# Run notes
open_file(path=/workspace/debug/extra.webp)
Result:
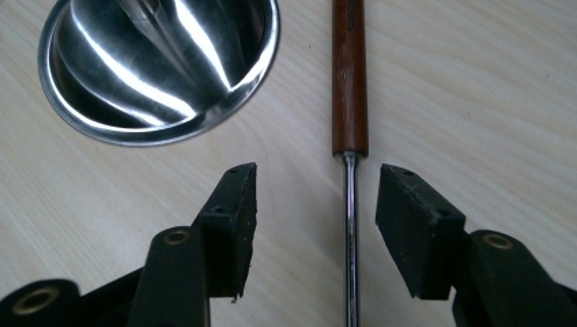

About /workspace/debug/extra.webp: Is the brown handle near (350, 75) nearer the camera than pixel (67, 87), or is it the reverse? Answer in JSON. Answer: {"result": "brown handle near (350, 75)"}
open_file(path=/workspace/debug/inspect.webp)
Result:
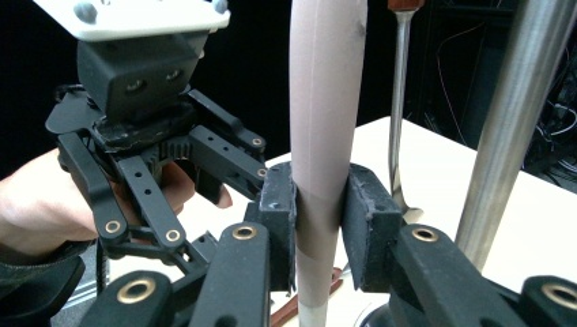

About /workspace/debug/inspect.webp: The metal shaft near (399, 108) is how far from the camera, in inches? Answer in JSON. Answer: {"result_in": 7.3}
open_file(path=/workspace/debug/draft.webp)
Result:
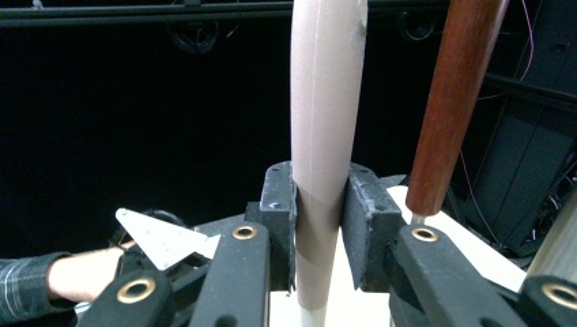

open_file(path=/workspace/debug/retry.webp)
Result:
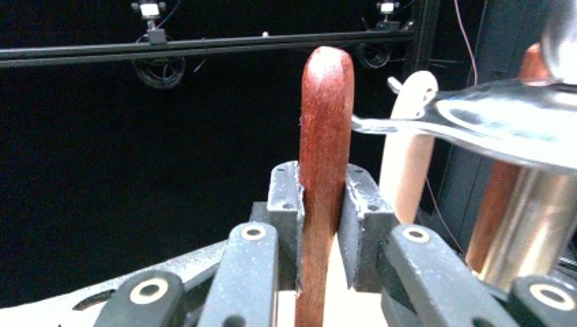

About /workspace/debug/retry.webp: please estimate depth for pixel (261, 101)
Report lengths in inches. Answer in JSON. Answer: {"result_in": 42.9}
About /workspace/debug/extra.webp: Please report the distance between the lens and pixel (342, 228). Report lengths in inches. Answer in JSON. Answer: {"result_in": 5.8}
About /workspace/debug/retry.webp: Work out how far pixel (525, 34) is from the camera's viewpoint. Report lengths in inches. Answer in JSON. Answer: {"result_in": 39.0}
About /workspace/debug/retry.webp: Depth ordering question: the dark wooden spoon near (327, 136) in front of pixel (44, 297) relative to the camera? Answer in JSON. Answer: {"result": true}
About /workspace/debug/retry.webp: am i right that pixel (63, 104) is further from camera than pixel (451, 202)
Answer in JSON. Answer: {"result": false}
